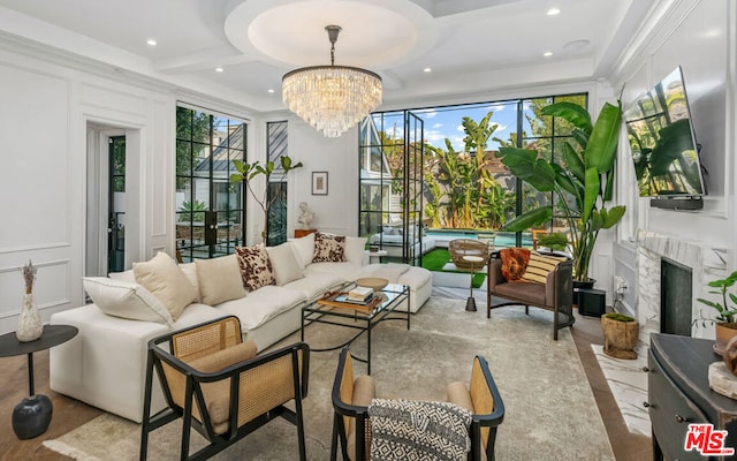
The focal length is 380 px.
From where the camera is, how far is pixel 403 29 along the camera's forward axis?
11.6 ft

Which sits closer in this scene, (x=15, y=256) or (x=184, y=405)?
(x=184, y=405)

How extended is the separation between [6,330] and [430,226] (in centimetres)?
799

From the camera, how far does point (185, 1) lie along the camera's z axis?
342cm

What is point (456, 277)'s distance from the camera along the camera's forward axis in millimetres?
6973

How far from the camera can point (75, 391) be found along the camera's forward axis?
2574mm

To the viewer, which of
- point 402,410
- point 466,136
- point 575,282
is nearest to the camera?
point 402,410

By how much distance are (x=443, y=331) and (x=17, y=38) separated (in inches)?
203

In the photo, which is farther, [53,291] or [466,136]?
[466,136]

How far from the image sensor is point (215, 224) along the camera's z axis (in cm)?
654

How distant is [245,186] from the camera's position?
7.27 meters

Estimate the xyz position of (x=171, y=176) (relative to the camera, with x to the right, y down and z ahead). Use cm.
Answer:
(-292, -79, 559)

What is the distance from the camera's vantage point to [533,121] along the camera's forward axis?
5688 millimetres

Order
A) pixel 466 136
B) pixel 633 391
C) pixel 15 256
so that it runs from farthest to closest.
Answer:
pixel 466 136, pixel 15 256, pixel 633 391

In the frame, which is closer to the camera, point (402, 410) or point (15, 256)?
point (402, 410)

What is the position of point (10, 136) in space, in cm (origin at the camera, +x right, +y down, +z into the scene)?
(-363, -95, 384)

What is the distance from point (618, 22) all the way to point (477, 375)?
11.7 ft

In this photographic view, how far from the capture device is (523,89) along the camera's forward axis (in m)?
5.44

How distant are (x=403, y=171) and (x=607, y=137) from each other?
2.93 metres

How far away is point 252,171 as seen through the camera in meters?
7.28

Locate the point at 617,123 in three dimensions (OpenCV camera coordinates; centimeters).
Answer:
(272, -116, 412)

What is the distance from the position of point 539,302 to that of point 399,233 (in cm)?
284

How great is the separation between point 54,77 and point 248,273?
121 inches
